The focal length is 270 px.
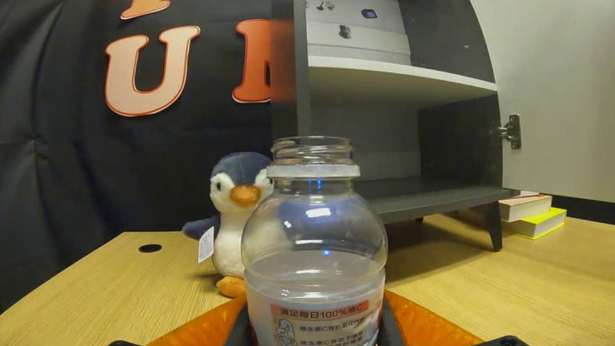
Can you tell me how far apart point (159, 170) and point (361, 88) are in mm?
585

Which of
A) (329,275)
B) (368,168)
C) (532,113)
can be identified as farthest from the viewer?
(368,168)

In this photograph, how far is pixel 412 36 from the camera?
586 millimetres

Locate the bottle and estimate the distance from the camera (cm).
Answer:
[314, 287], 8.9 cm

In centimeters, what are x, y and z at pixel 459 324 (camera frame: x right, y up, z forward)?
(17.5, -19.8, 22.2)

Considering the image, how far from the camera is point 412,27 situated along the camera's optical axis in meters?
0.574

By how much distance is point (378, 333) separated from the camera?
10.0 centimetres

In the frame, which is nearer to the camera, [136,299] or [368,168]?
[136,299]

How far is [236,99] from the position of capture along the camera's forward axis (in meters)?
0.686

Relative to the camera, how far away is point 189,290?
344 mm

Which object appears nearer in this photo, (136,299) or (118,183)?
(136,299)

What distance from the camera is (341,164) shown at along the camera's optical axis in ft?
0.355

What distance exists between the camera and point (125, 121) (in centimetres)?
62.9

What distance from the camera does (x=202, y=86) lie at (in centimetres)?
66.4

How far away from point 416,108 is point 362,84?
27.3 centimetres

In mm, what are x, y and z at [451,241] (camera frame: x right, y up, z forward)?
(294, -159, 468)

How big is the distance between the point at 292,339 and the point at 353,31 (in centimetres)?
69.8

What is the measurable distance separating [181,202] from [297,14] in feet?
2.052
